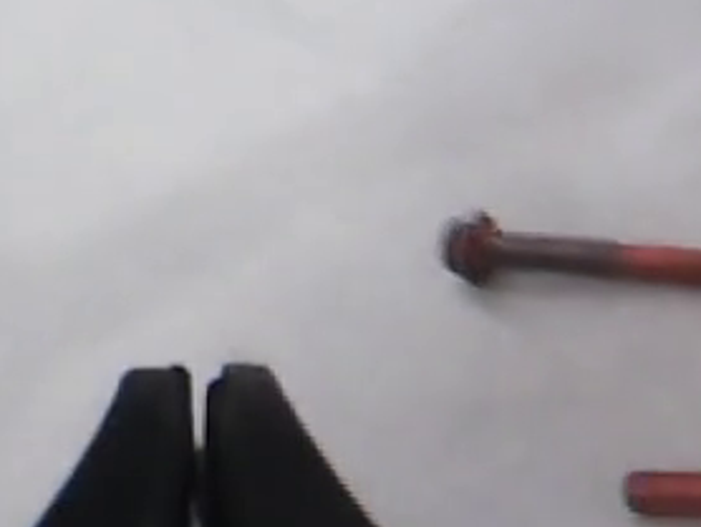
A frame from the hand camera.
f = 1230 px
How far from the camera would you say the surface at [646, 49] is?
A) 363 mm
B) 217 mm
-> A
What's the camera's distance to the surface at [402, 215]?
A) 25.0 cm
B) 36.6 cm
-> B
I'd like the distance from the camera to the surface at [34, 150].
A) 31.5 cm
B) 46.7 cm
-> B
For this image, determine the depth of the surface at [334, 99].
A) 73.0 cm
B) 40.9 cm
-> B
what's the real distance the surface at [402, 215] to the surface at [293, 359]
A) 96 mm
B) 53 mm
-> B
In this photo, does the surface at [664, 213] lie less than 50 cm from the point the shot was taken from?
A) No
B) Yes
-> B
